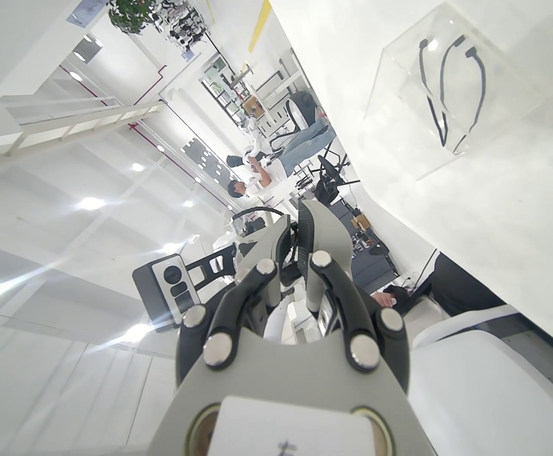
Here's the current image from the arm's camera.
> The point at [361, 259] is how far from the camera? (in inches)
About 199.5 inches
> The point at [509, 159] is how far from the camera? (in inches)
About 5.7 inches
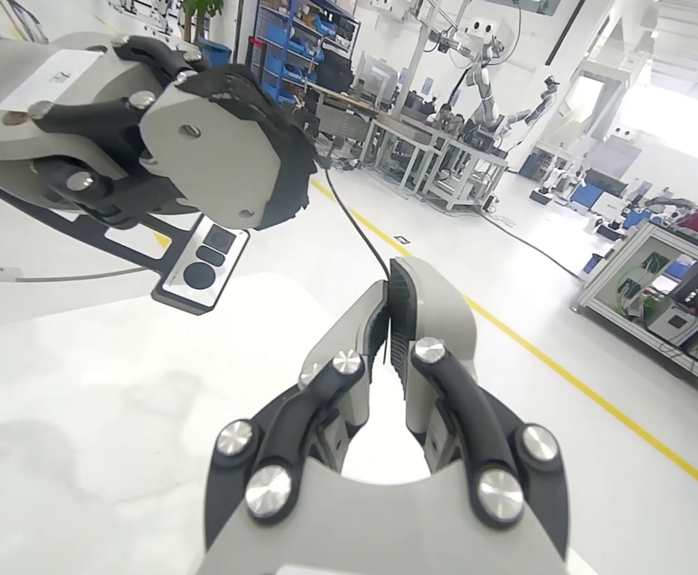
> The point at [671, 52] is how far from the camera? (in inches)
About 152.0 inches
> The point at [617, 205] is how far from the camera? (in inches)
About 183.8 inches
